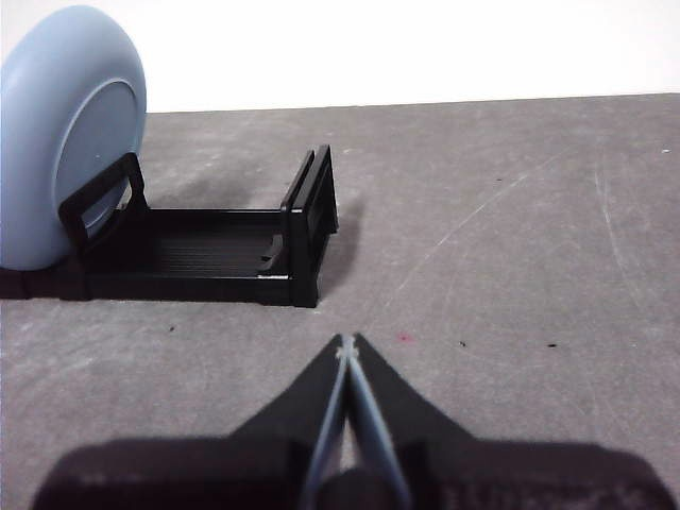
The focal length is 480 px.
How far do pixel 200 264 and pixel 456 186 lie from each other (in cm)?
26.6

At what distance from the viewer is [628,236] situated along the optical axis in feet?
1.289

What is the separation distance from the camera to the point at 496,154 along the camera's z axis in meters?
0.556

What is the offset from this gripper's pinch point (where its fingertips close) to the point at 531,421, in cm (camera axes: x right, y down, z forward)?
(9.6, 6.2, 11.9)

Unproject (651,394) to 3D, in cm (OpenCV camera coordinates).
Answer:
(16.6, 7.7, 26.2)

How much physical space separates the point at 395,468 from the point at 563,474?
27 mm

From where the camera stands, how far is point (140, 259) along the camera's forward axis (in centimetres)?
39.8

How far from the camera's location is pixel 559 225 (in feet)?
1.361

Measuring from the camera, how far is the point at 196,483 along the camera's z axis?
5.2cm

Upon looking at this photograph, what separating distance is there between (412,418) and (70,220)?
33.5cm

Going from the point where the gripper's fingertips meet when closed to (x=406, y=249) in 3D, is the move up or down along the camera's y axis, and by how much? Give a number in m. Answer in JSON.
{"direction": "up", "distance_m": 0.029}

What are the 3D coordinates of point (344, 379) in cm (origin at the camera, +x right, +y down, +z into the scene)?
(-0.1, 2.9, 11.1)

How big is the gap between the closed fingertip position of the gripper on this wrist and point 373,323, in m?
0.194

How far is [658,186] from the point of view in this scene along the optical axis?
46.2cm

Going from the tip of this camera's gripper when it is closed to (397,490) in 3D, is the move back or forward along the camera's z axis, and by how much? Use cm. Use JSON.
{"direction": "back", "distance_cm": 6.0}

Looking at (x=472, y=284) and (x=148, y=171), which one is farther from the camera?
(x=148, y=171)

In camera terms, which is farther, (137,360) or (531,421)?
(137,360)

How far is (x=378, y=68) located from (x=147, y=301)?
533 mm

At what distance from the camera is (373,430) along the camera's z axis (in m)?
0.089

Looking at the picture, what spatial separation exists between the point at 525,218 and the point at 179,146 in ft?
1.512

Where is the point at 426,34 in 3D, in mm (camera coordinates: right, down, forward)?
(115, -323, 708)

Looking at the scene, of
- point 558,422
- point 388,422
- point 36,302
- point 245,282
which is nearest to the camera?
point 388,422

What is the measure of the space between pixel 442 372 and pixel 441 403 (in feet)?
0.073

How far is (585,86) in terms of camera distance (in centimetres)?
72.3

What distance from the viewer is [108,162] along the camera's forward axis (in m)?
0.382

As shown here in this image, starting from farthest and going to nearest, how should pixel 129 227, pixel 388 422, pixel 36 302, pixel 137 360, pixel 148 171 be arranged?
pixel 148 171 → pixel 129 227 → pixel 36 302 → pixel 137 360 → pixel 388 422

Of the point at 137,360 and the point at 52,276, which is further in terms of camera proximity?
the point at 52,276
